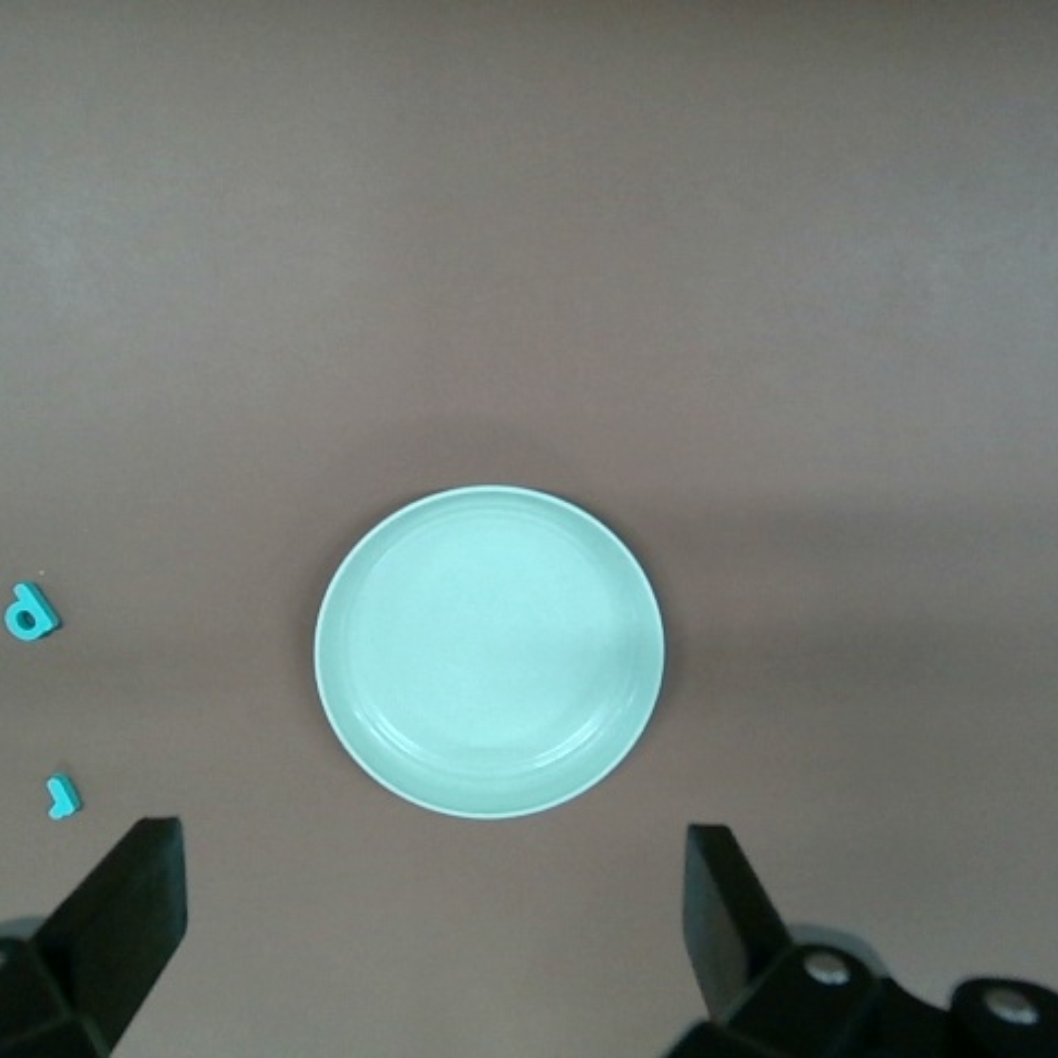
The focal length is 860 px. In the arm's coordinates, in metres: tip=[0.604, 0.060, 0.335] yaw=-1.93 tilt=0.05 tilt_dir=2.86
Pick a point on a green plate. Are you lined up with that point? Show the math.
Green plate: pixel (490, 644)
Spot straight below the gripper: (472, 540)
Offset right in the picture ≈ 0.009 m
Offset up in the picture ≈ -0.063 m
Picture right, in the arm's axes = (cos(yaw), sin(yaw)) = (cos(-1.93), sin(-1.93)) = (-0.352, -0.936)
Picture up, in the arm's axes = (-sin(yaw), cos(yaw)) = (0.936, -0.352)
Move = offset right · picture right + offset up · picture up = 0.009 · (-0.352, -0.936) + (-0.063) · (0.936, -0.352) = (-0.062, 0.014) m
New position = tip + move = (0.604, 0.060) + (-0.062, 0.014) = (0.542, 0.074) m
Distance to move = √((-0.062)² + 0.014²) = 0.064 m
Lined up (within 0.02 m)? 0.064 ≥ 0.02, so no
